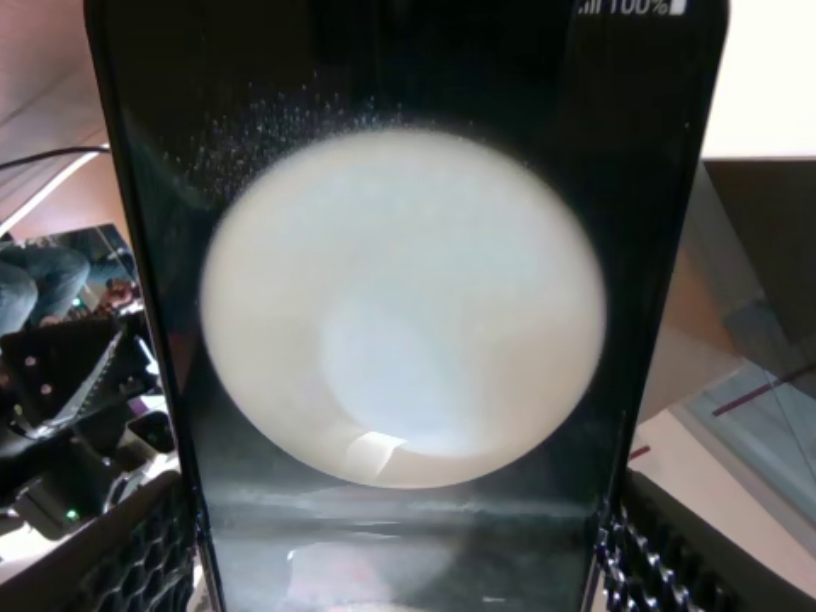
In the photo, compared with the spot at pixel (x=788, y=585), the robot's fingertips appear higher.
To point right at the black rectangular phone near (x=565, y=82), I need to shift 0.8 in to the right and 2.7 in up.
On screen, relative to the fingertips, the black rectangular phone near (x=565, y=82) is higher.
